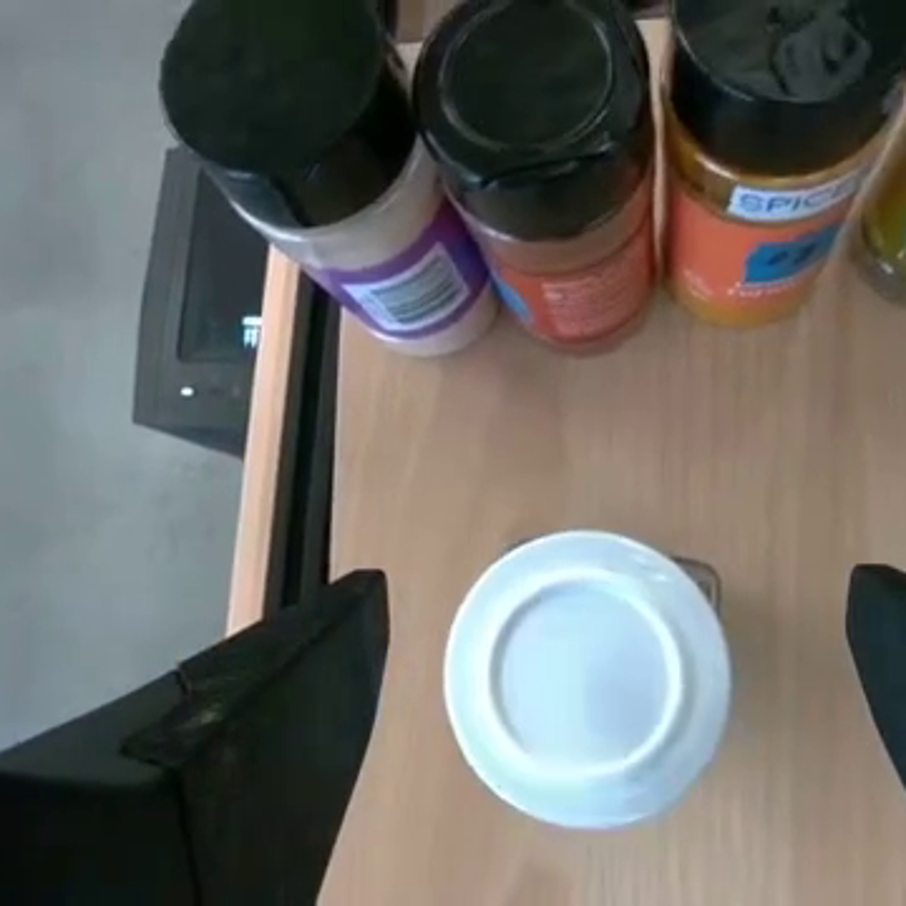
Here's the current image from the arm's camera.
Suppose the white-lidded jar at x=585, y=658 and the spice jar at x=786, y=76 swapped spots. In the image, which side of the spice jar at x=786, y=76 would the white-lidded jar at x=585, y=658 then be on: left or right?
right
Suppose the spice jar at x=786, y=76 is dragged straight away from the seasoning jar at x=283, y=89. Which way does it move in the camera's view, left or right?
right
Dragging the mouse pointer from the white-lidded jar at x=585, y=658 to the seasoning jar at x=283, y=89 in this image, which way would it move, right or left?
left
